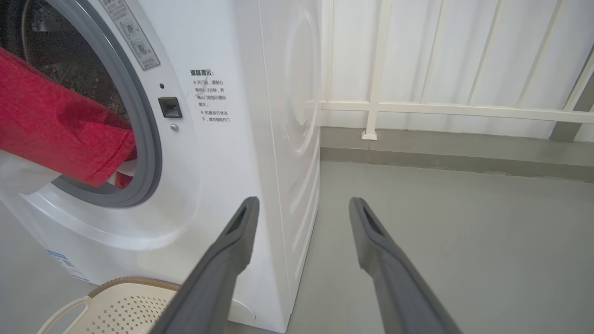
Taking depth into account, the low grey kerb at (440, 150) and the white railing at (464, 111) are 21 centimetres apart.
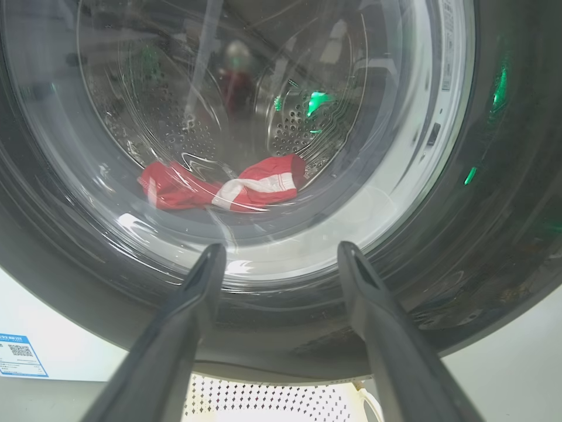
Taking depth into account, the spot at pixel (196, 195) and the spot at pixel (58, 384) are 41 centimetres apart.
